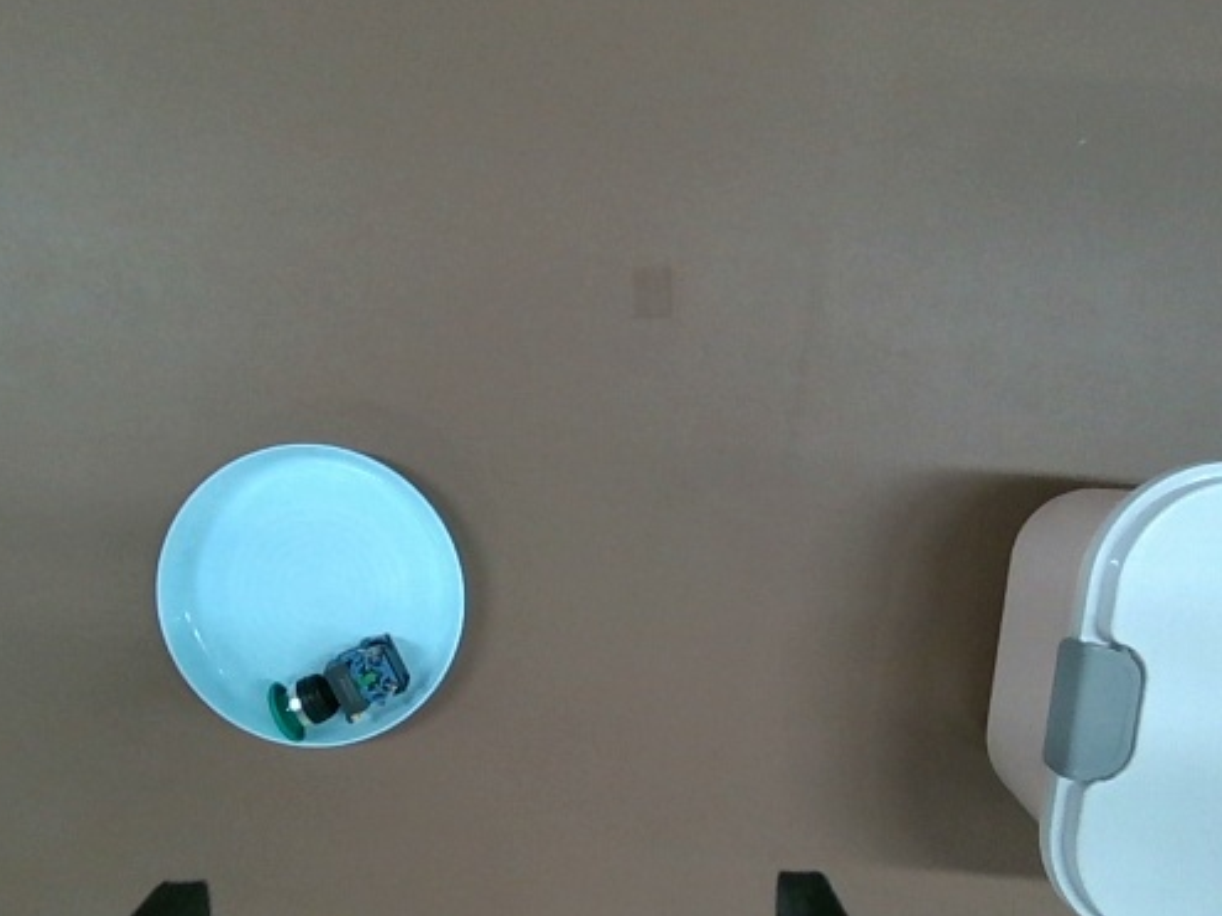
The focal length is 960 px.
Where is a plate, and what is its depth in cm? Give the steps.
Pixel: (297, 551)
Edges: (156, 596), (465, 596)
Size in pixels = 465 − 156 = 309 px
Physical size ≈ 18.6 cm
Depth = focal length × physical size ÷ size in pixels = 960 × 18.6 ÷ 309 = 57.8 cm
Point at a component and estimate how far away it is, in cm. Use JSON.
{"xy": [341, 687], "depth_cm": 56.5}
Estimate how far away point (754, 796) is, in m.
0.602
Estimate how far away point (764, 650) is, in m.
0.590
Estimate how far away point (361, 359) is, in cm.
56.8
